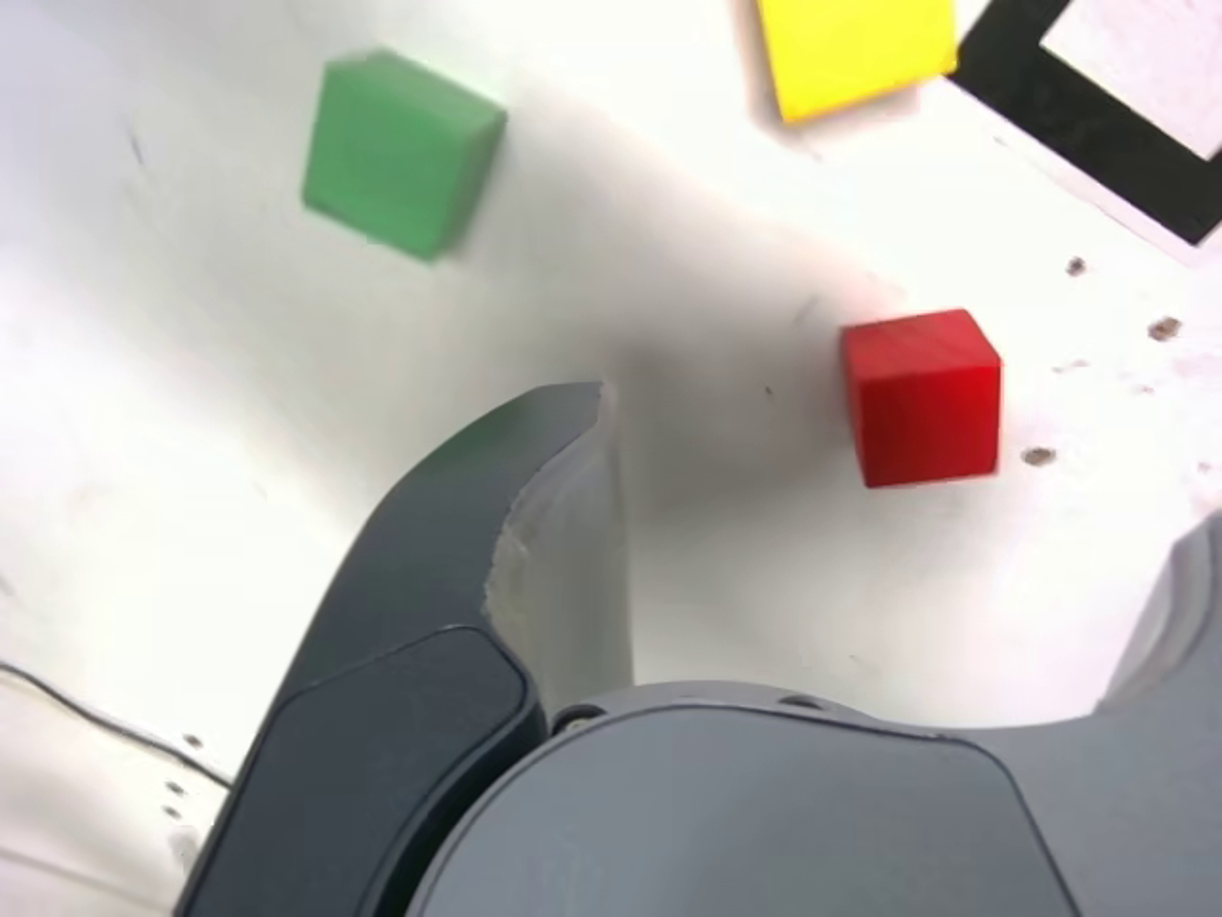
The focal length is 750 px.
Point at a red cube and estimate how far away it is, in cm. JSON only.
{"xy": [921, 398], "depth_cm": 21.8}
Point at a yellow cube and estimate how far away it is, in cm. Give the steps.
Pixel: (856, 54)
Edge pixels: (768, 63), (955, 63)
Apparent span = 955 - 768 = 187 px
Real span ≈ 4.3 cm
Distance = focal length · real span / apparent span = 750 · 4.3 / 187 = 17.2 cm
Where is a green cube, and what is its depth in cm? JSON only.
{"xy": [401, 151], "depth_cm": 19.6}
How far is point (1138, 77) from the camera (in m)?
0.201
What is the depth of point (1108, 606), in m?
0.301
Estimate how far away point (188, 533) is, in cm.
34.1
